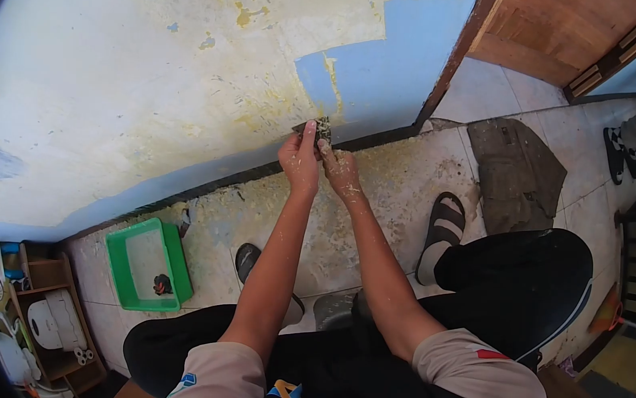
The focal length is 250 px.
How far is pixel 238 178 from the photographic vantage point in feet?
2.30

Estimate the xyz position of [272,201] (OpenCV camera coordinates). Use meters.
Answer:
(-0.138, 0.007, 0.737)

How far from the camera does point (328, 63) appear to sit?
28.0 centimetres

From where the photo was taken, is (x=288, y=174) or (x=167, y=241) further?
(x=167, y=241)

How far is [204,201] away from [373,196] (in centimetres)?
55.0

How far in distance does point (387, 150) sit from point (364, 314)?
46.3 centimetres

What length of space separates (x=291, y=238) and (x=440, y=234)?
41.5 cm

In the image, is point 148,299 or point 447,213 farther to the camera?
point 148,299

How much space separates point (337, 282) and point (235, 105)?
0.55 metres

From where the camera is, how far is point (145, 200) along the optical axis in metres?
0.66

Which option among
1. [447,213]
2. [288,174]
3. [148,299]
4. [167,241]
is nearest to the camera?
[288,174]

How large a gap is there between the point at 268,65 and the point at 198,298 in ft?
2.63

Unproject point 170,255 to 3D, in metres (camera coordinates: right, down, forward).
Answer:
(-0.465, 0.181, 0.663)

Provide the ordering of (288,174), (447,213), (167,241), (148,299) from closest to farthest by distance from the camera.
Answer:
(288,174) → (447,213) → (167,241) → (148,299)

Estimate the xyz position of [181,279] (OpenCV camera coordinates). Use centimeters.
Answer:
(-43.9, 26.2, 67.7)

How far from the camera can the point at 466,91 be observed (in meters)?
0.67

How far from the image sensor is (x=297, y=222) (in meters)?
0.42

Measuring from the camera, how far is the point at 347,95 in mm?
378

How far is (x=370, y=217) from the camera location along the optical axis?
0.47m

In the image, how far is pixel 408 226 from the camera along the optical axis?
0.68m

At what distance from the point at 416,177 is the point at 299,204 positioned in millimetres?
414

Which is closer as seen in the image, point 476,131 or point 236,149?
point 236,149

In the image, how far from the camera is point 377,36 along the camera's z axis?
23.8 cm
